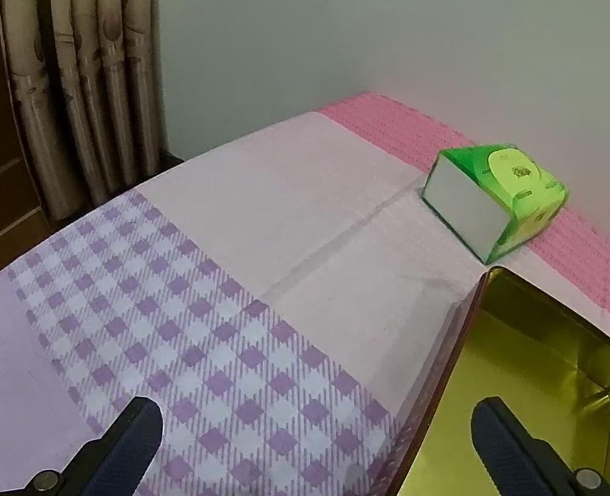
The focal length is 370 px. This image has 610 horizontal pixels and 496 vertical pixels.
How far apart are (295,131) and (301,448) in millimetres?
333

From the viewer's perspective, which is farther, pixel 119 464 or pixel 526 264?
pixel 526 264

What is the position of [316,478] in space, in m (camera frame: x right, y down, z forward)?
(0.006, 0.121, 0.169)

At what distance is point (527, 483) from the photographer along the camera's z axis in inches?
2.44

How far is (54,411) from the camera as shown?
0.556 feet

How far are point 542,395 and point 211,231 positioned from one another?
283 mm

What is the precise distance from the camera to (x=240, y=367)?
210 mm

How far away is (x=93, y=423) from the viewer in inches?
6.72

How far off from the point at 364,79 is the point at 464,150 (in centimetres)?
28.7

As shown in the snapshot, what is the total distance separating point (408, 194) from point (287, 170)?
0.394 feet

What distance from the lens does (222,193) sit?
31.7cm

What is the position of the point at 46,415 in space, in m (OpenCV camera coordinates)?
(-0.158, 0.094, 0.166)

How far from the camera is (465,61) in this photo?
1.364 feet

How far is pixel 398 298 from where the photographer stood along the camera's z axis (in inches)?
10.29

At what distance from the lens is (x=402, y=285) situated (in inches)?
10.69

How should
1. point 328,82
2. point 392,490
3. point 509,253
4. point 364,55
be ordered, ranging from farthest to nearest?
point 328,82 → point 364,55 → point 509,253 → point 392,490

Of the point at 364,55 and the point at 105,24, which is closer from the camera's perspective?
the point at 364,55

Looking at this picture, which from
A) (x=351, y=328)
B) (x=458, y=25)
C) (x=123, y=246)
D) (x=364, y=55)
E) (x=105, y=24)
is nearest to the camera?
(x=351, y=328)

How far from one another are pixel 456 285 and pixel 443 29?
0.357 metres

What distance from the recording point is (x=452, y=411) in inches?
8.03

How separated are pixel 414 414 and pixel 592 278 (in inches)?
11.56

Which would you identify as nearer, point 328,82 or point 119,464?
point 119,464

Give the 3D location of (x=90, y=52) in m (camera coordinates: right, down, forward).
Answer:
(-0.523, -0.496, 0.712)
